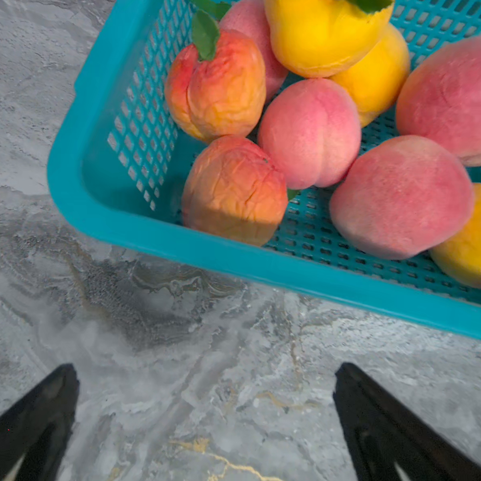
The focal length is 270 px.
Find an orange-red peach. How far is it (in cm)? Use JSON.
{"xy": [234, 193], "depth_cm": 15.9}
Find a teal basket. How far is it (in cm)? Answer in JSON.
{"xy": [122, 156], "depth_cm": 15.5}
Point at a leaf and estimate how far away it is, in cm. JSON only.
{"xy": [205, 32], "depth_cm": 16.9}
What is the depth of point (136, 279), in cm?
20.4
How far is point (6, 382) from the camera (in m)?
0.173
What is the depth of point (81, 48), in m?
0.273
